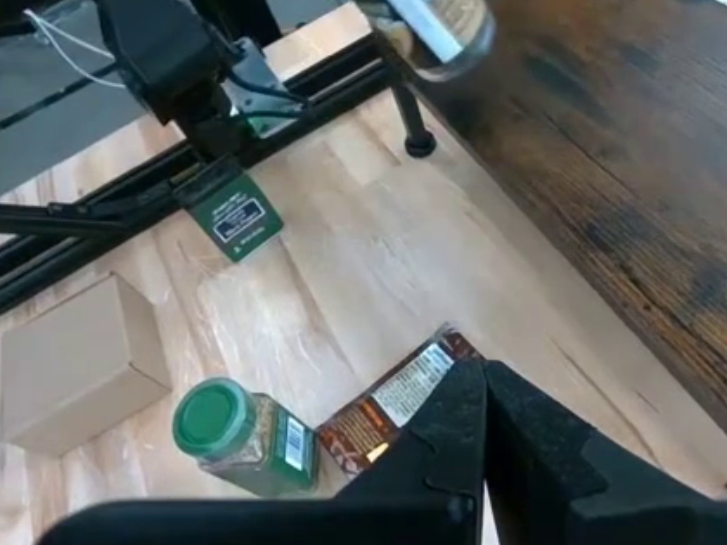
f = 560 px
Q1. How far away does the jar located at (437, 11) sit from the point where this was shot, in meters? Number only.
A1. 0.316

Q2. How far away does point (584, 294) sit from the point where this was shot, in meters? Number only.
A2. 0.396

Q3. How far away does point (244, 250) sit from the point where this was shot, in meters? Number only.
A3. 0.524

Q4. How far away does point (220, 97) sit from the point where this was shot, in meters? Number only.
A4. 0.545

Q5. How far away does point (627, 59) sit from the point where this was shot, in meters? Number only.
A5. 0.356

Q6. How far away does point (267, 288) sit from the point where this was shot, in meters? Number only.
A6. 0.501

